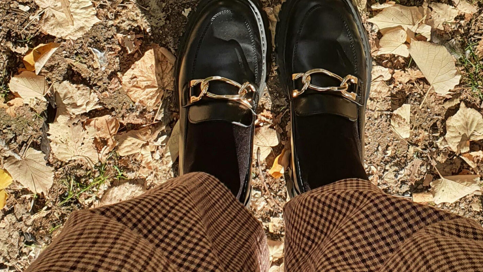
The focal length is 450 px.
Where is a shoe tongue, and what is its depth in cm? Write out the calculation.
Location: (220, 113)
Edge pixels: (187, 109), (252, 115)
Span in the image = √((252 - 187)² + (115 - 109)²) = 65 px
Physical span ≈ 7.3 cm
Distance = focal length × physical span / span in the image = 450 × 7.3 / 65 = 50.5 cm
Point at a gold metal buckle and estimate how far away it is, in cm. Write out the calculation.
Location: (227, 97)
Edge pixels: (190, 86), (254, 91)
Span in the image = √((254 - 190)² + (91 - 86)²) = 64 px
Physical span ≈ 7.3 cm
Distance = focal length × physical span / span in the image = 450 × 7.3 / 64 = 51.3 cm
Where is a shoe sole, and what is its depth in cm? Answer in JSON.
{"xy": [282, 53], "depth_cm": 53.6}
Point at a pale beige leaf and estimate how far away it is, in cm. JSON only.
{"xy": [58, 14], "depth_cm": 51.6}
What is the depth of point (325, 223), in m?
0.373
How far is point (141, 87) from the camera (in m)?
0.530
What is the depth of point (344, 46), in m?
0.528
